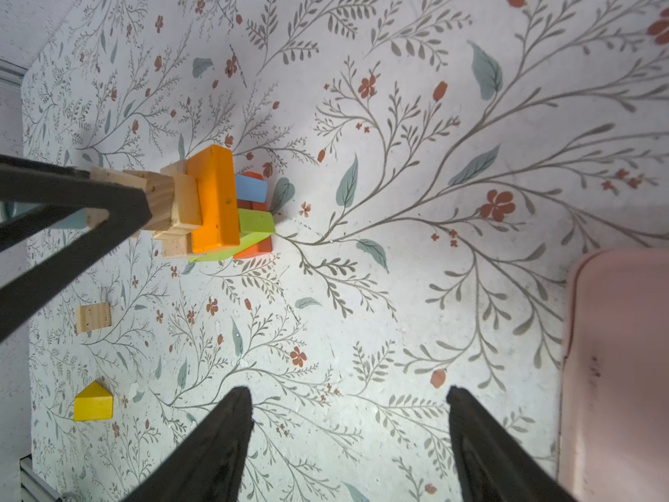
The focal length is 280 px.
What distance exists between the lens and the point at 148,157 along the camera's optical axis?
32.8 cm

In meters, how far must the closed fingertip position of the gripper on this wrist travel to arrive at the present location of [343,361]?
0.099

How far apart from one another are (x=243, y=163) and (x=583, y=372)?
0.248m

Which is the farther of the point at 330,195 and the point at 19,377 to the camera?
the point at 19,377

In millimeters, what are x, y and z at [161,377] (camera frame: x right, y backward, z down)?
(-186, -317, 128)

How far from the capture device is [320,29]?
19.7cm

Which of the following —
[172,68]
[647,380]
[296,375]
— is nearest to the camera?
[647,380]

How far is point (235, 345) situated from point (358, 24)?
0.250m

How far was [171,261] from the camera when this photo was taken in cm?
30.5

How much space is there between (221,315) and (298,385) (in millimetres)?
97

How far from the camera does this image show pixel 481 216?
0.472 feet

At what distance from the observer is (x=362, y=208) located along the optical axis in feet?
0.597

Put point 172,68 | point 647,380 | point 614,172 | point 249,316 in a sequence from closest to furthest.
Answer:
point 647,380
point 614,172
point 249,316
point 172,68

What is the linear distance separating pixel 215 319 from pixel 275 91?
0.631 ft

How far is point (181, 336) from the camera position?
29.6cm

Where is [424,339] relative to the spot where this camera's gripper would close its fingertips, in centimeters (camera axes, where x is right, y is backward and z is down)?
(4.8, -6.6, 0.0)

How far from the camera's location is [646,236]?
110mm

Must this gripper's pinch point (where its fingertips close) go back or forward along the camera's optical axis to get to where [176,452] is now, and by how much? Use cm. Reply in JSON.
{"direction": "back", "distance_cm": 2.7}

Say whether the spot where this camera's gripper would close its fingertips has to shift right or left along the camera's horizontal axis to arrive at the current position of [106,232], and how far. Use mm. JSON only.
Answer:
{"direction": "left", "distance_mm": 102}

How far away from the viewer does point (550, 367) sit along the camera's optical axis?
5.08 inches

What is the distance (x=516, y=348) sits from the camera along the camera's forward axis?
13.7 cm

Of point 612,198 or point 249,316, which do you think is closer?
point 612,198

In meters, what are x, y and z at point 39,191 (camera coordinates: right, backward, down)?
(-0.105, -0.105, -0.020)

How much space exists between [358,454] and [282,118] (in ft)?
0.759

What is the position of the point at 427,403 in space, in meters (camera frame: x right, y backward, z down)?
(0.055, -0.161, 0.082)

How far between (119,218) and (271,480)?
21.5 centimetres
